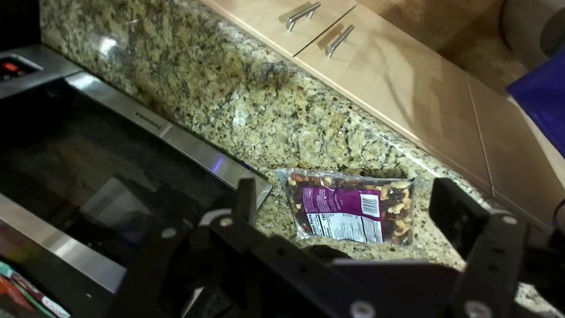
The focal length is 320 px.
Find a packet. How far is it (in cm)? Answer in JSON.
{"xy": [342, 210], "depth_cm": 49.4}
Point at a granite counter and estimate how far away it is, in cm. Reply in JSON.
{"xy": [265, 97], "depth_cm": 48.5}
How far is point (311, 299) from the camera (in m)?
0.07
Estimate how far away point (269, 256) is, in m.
0.09
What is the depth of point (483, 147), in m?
0.66
